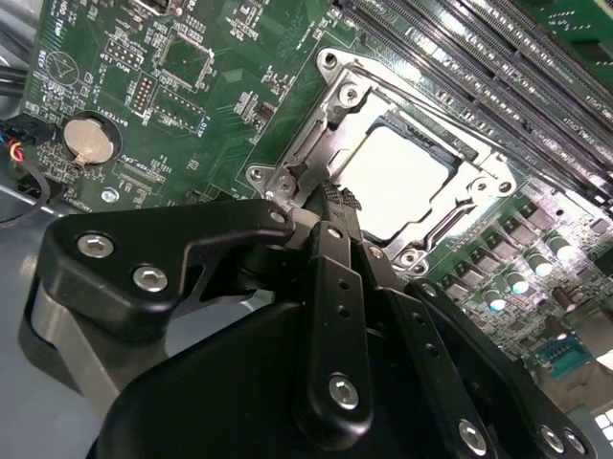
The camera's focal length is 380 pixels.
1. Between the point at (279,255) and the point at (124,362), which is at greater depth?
The point at (279,255)
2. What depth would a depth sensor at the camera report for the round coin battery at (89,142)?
About 15.5 centimeters
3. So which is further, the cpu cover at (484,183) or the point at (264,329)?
The cpu cover at (484,183)
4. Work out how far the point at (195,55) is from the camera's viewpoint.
About 14.1 centimeters
